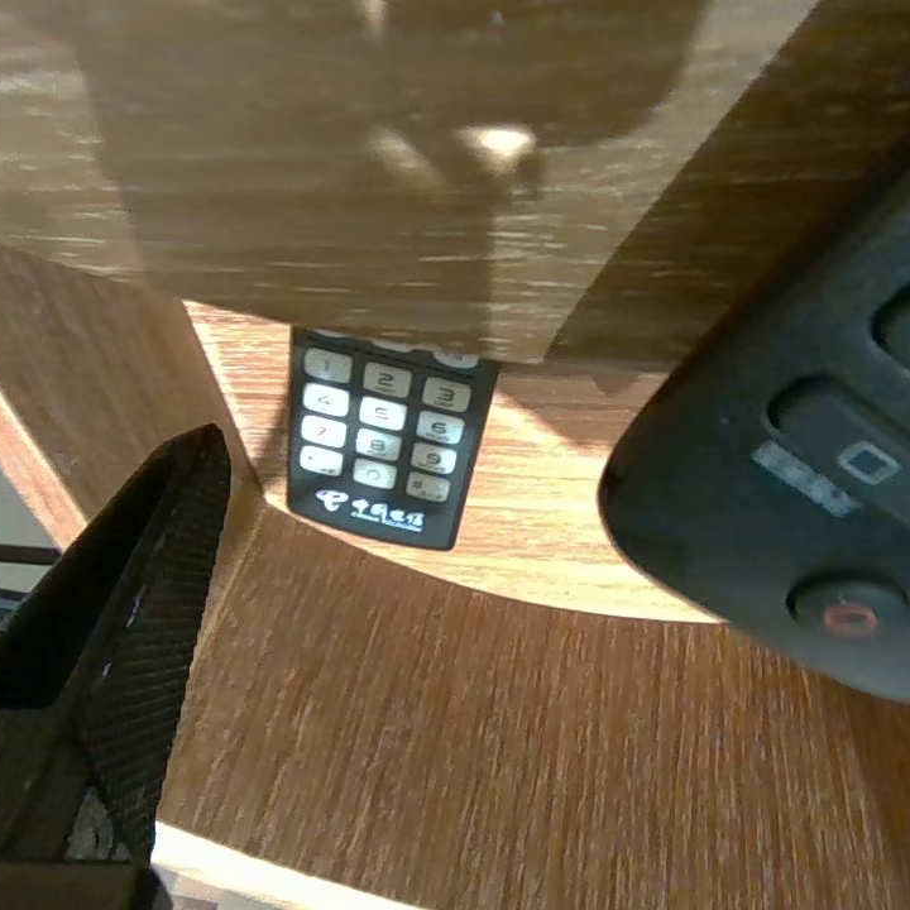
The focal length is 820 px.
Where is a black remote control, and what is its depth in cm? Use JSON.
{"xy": [387, 400], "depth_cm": 19.6}
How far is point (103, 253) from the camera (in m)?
0.078
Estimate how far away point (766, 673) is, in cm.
25.6
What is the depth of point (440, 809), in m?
0.232
